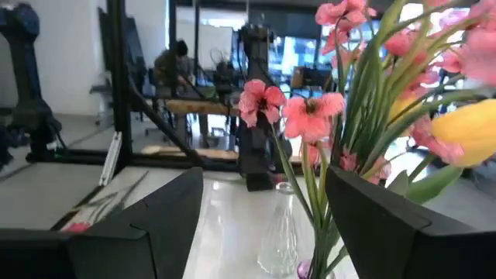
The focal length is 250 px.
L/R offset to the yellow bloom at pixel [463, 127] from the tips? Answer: 4.6 inches to the right
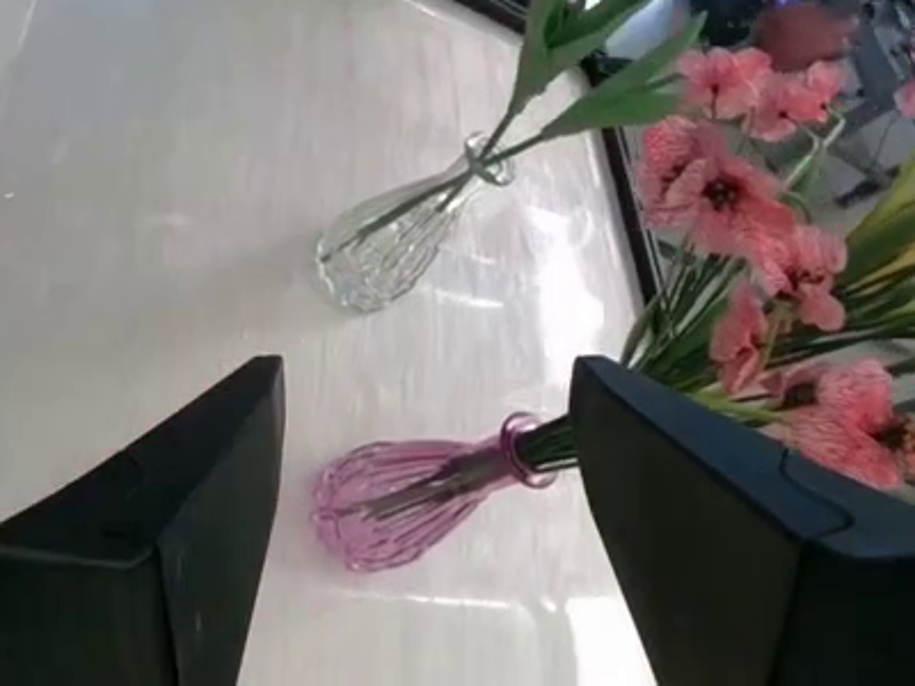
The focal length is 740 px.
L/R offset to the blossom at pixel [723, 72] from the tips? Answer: 5.4 inches to the right
